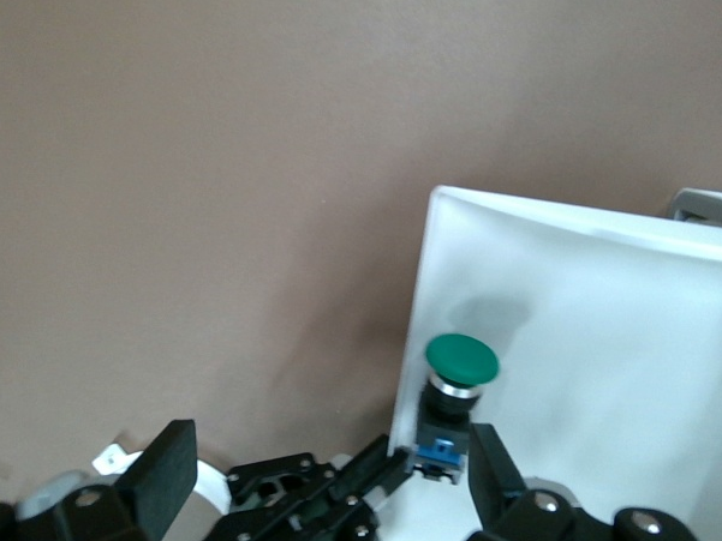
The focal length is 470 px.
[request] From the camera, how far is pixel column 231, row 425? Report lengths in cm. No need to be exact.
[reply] Measured from the camera, pixel column 231, row 425 is 41 centimeters away.
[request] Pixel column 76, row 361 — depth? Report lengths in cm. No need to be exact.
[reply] The image puts pixel column 76, row 361 at a depth of 42 centimeters.
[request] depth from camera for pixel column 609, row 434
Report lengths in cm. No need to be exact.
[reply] The image puts pixel column 609, row 434 at a depth of 27 centimeters.
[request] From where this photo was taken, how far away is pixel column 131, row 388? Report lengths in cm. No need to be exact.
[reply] The range from the camera to pixel column 131, row 388 is 42 centimeters.
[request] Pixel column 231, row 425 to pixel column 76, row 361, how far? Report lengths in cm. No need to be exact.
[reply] The distance separating pixel column 231, row 425 and pixel column 76, row 361 is roughly 15 centimeters.
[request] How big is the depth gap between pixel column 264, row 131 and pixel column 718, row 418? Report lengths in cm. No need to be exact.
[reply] Pixel column 264, row 131 is more remote from the camera than pixel column 718, row 418 by 7 centimeters.
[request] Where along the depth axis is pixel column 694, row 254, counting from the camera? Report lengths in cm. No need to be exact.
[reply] From where the picture was taken, pixel column 694, row 254 is about 19 centimeters away.
